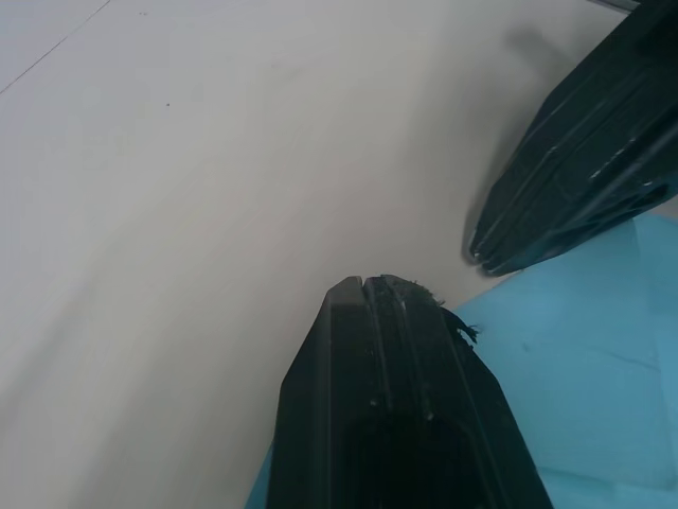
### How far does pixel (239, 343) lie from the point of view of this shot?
Close to 9.5 centimeters.

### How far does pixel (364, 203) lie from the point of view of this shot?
Close to 11.5 centimeters.

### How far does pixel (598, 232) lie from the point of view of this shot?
Close to 8.8 centimeters.

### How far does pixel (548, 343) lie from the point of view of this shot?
Close to 8.7 centimeters.

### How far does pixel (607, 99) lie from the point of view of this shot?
Close to 8.1 centimeters.

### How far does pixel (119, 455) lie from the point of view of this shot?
Close to 8.5 centimeters.

